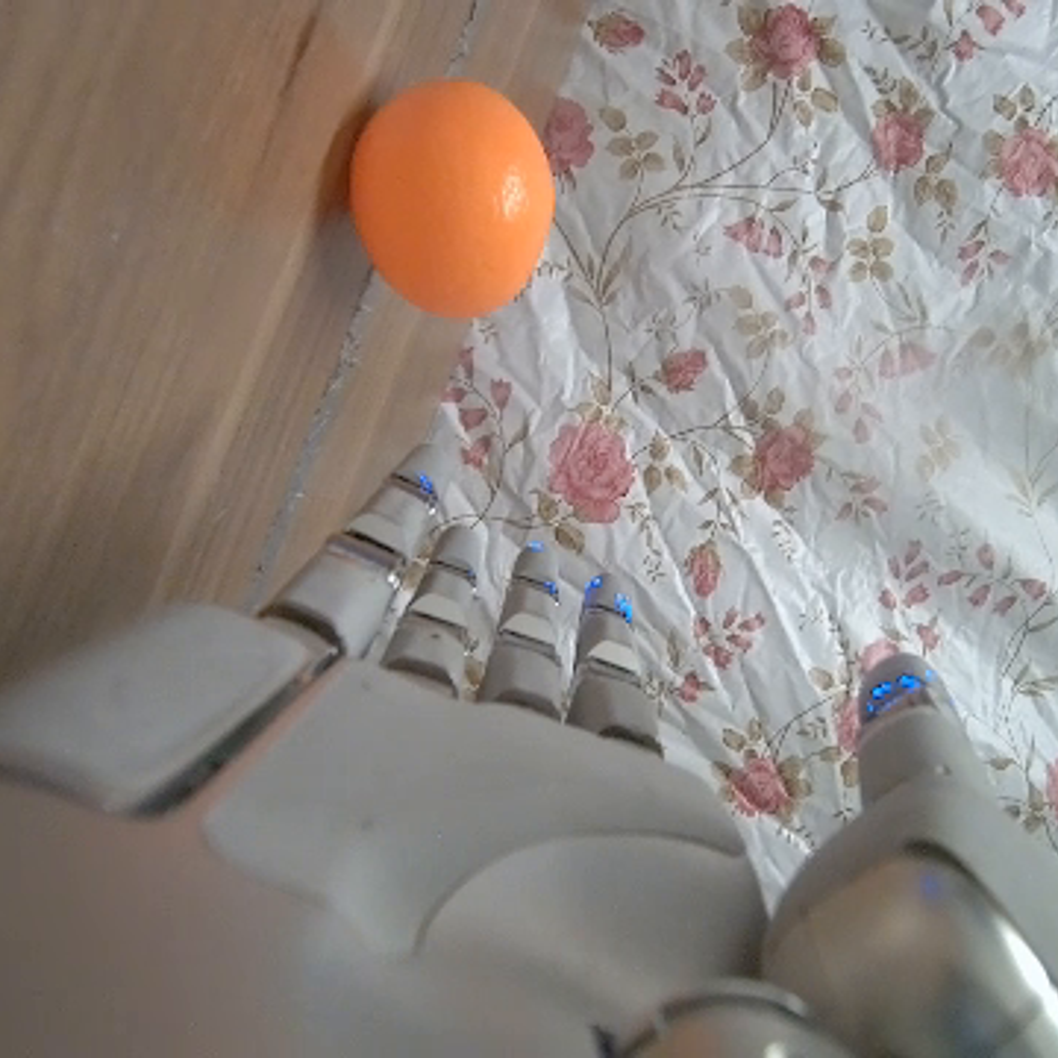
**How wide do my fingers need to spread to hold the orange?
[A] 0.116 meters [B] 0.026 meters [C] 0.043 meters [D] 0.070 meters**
[D]

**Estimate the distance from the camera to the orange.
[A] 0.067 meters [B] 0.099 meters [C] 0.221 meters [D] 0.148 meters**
[C]

